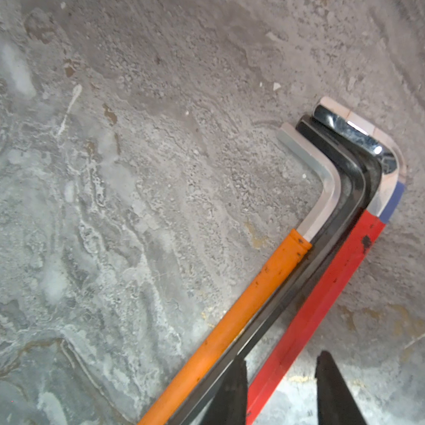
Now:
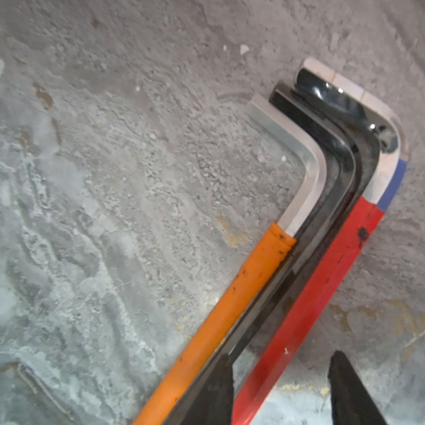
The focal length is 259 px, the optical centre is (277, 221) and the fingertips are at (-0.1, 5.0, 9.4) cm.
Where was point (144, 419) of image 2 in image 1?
[166, 398]
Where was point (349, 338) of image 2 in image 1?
[354, 337]
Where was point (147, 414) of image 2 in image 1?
[169, 393]
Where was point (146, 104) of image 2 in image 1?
[193, 125]
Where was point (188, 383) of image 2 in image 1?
[209, 366]
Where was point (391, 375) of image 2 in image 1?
[391, 374]
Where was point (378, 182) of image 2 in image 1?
[382, 199]
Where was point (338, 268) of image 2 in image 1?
[344, 270]
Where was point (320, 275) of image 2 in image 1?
[329, 276]
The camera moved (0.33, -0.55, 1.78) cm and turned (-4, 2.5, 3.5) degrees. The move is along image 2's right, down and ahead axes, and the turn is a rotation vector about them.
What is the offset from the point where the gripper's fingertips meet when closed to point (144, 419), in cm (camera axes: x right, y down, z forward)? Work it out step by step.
Same point in image 1: (166, 398)
Lens distortion: small
With the camera's turn undone = (166, 398) rotated by (4, -2.5, -3.5) degrees = (168, 382)
Disparity in y = 382 - 419 = -37 px
Pixels from centre = 382 - 221 = 161 px
Depth = (focal length * move down - pixels from centre * move ahead) / disparity = (259 * (-0.55) - 161 * 1.78) / (-37) = (-142.45 - 286.58) / (-37) = -429.03 / (-37) = 11.6 cm
Right of the camera: about -5.9 cm
Down from the camera: about 8.3 cm
From the fingertips = (right, down, depth) - fingertips = (-5.9, 8.3, 11.6) - (-0.1, 5.0, 9.4) = (-5.8, 3.3, 2.2) cm
Between the fingers? no
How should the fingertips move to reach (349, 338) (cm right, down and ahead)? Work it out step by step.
Same point in image 1: (354, 337)
Lens distortion: small
With the camera's turn undone = (354, 337) rotated by (4, -2.5, -3.5) degrees = (346, 310)
Disparity in y = 310 - 338 = -28 px
Pixels from centre = 310 - 221 = 89 px
Depth = (focal length * move down - pixels from centre * move ahead) / disparity = (259 * (-0.55) - 89 * 1.78) / (-28) = (-142.45 - 158.42) / (-28) = -300.87 / (-28) = 10.7 cm
Right of the camera: about 3.0 cm
Down from the camera: about 4.6 cm
From the fingertips = (right, down, depth) - fingertips = (3.0, 4.6, 10.7) - (-0.1, 5.0, 9.4) = (3.1, -0.4, 1.3) cm
Between the fingers? maybe
